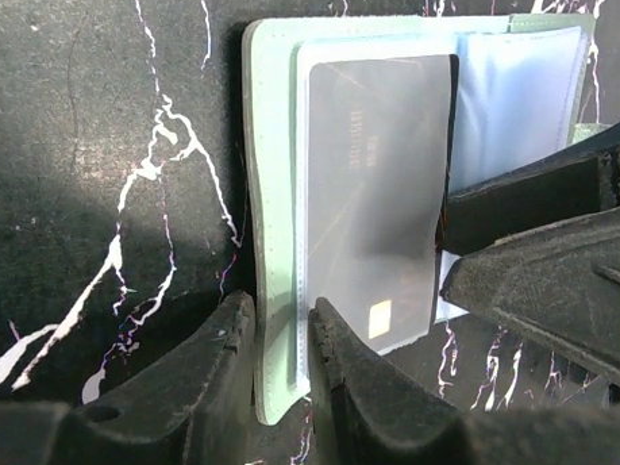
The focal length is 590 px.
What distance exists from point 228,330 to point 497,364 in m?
0.185

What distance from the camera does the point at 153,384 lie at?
0.087 meters

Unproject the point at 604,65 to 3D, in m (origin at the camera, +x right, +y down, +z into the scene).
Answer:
(0.123, -0.070, 0.247)

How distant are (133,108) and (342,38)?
0.177ft

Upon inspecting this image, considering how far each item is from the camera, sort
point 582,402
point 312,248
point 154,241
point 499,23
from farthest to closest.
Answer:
1. point 582,402
2. point 499,23
3. point 312,248
4. point 154,241

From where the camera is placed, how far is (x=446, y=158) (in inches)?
6.93

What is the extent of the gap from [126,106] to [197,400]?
0.062 metres

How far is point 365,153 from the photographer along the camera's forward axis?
0.153 metres

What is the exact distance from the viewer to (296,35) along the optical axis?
13.1 cm

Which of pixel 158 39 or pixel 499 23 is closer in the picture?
pixel 158 39

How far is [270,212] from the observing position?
5.49 inches

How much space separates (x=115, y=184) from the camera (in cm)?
11.7

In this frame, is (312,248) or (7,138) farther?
(312,248)

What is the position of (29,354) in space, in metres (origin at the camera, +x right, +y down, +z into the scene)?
(-0.057, 0.025, 0.115)

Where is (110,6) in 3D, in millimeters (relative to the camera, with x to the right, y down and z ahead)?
(-37, -42, 106)

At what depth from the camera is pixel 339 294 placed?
16.4 centimetres

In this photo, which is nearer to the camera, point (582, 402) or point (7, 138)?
point (7, 138)

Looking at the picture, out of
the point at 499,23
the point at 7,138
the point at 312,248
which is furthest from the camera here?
the point at 499,23

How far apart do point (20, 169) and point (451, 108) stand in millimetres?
118

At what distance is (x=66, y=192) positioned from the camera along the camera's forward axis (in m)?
0.111

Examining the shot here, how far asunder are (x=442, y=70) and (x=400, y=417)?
116 mm

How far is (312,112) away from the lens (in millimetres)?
138
